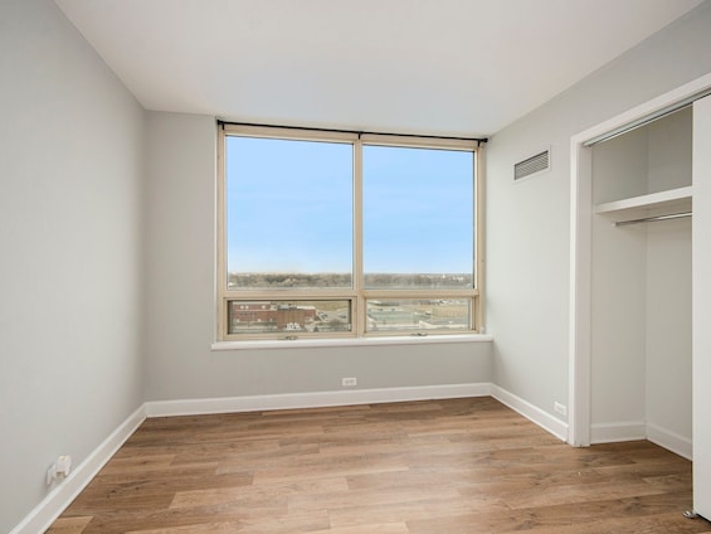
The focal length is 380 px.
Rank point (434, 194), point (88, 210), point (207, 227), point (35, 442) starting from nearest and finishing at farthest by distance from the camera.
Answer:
point (35, 442)
point (88, 210)
point (207, 227)
point (434, 194)

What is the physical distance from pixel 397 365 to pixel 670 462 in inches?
86.6

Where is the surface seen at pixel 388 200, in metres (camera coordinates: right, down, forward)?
(0.36, -0.71, 4.06)

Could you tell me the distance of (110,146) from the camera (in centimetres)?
271

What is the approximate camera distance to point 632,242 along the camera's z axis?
2911 mm

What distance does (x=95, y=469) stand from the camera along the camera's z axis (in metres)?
2.45

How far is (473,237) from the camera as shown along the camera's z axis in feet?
13.9

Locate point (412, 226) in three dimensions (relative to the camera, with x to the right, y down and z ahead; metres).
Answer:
(0.62, -0.45, 4.10)

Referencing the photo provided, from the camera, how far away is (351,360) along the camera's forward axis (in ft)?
12.5

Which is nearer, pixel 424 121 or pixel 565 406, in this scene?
pixel 565 406

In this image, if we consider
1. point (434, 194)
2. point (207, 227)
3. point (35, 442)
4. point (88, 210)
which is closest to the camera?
point (35, 442)

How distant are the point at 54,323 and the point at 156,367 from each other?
1528 millimetres

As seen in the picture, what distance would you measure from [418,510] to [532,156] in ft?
9.64

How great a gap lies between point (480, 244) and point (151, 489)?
142 inches

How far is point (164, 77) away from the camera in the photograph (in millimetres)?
2806

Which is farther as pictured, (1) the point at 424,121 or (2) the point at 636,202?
(1) the point at 424,121

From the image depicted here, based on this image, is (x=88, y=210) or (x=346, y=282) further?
(x=346, y=282)

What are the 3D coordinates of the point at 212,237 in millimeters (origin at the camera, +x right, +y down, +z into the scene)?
(-1337, -276, 3526)

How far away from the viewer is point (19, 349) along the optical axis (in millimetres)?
1766

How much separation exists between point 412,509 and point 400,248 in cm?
254

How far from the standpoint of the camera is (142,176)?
10.9 feet

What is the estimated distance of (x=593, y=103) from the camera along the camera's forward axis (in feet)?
8.93

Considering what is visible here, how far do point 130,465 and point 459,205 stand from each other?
375 centimetres
